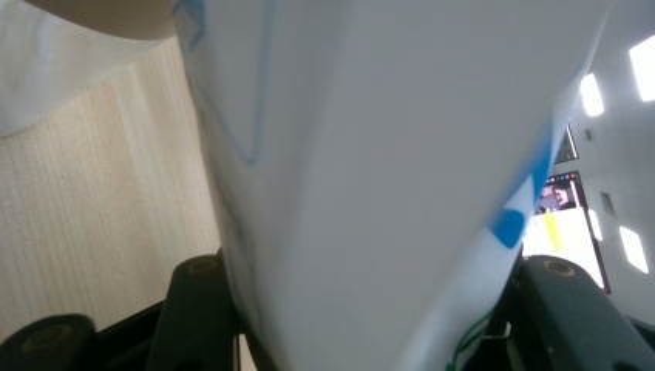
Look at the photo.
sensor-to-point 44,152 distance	11.8 centimeters
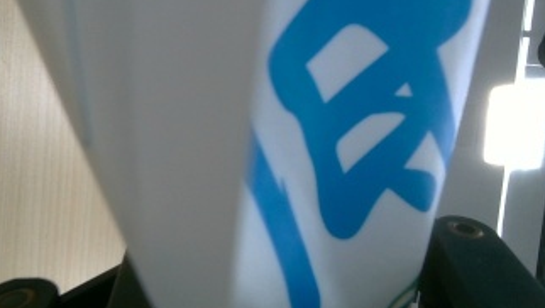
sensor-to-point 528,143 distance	135.6 centimeters
